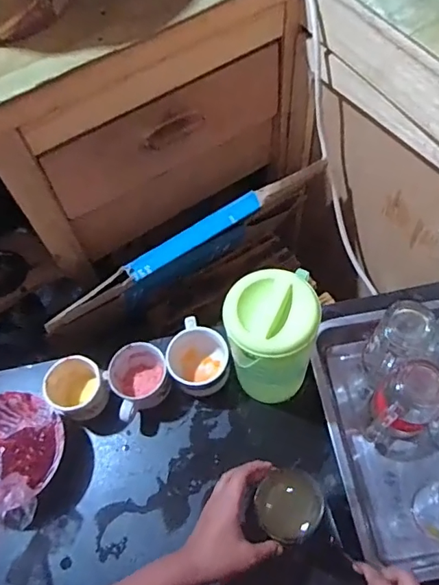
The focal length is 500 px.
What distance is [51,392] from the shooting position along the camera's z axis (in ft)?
2.350

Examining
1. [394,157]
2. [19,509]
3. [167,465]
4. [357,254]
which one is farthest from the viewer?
[357,254]

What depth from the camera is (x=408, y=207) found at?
80.8 cm

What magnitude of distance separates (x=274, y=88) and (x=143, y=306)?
0.436m

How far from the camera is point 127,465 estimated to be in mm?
703

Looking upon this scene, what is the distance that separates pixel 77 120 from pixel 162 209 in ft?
0.855

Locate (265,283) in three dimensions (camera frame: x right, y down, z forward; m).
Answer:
(0.054, -0.010, 0.582)

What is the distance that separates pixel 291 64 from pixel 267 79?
4.6 cm

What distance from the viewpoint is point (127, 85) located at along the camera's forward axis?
0.708 m

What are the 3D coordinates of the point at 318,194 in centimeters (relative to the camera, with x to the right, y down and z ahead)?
(20.5, -20.0, 104.1)

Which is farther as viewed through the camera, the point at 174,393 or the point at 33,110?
the point at 174,393

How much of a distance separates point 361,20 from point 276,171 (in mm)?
374

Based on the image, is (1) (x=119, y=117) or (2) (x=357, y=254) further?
(2) (x=357, y=254)

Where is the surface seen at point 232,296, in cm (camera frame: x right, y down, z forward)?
(1.5, 0.6, 58.1)

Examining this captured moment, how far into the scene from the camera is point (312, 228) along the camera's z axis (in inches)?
42.20

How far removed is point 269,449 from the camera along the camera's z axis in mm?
914

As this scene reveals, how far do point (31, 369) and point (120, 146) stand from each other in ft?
1.199

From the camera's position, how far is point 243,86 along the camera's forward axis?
2.707 feet

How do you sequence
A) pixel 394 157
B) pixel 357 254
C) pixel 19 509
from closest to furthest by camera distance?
1. pixel 19 509
2. pixel 394 157
3. pixel 357 254

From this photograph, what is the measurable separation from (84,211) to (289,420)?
519mm

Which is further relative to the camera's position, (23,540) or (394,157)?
(394,157)

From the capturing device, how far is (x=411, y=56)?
0.613 meters

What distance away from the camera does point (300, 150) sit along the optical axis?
0.957 m
